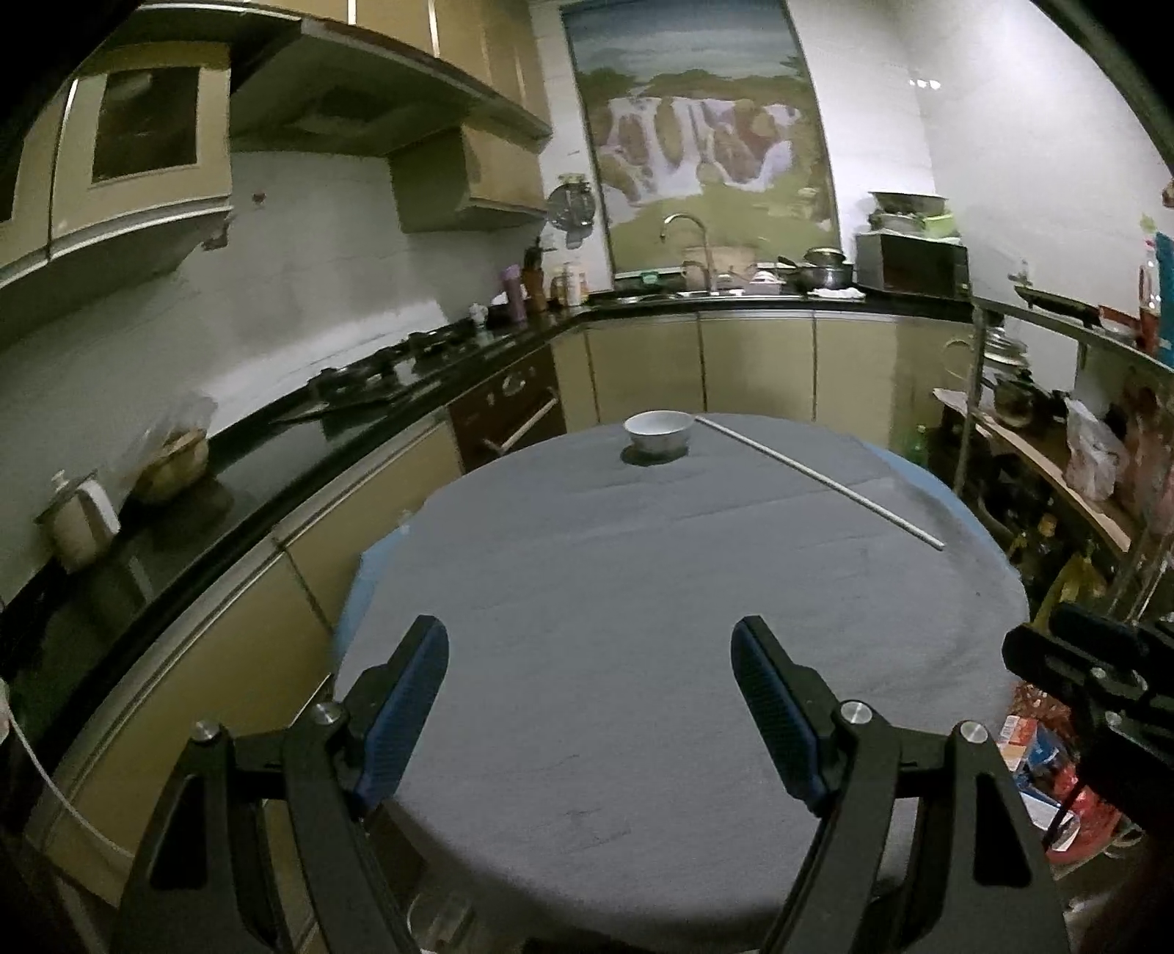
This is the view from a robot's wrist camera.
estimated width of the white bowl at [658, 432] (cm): 9.9
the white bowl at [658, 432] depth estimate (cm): 70.3
